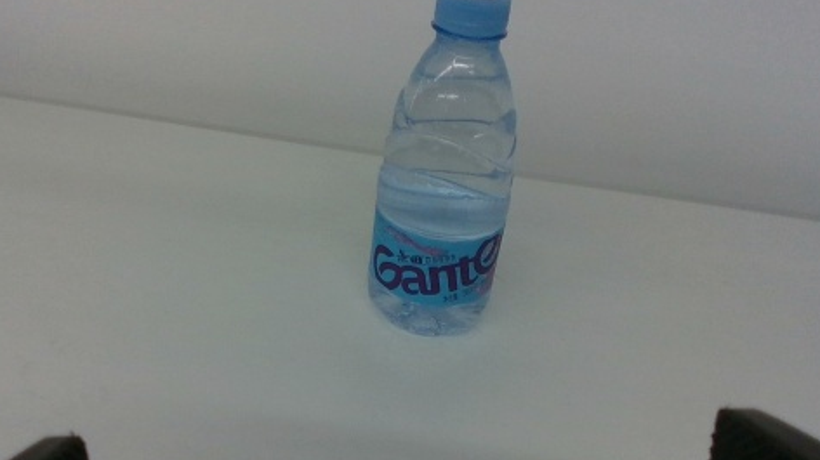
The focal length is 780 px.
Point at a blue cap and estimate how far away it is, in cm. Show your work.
Pixel: (471, 6)
Endpoints: (436, 6), (508, 17)
Size in the image = √((508 − 436)² + (17 − 6)²) = 73 px
Real size ≈ 2.9 cm
Depth = focal length × real size ÷ size in the image = 780 × 2.9 ÷ 73 = 31.0 cm
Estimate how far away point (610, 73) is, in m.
0.57
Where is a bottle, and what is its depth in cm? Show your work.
Pixel: (445, 177)
Endpoints: (385, 152), (511, 168)
Size in the image = √((511 − 385)² + (168 − 152)²) = 127 px
Real size ≈ 5.7 cm
Depth = focal length × real size ÷ size in the image = 780 × 5.7 ÷ 127 = 35.0 cm
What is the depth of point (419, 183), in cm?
34.5
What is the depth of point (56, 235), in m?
0.44
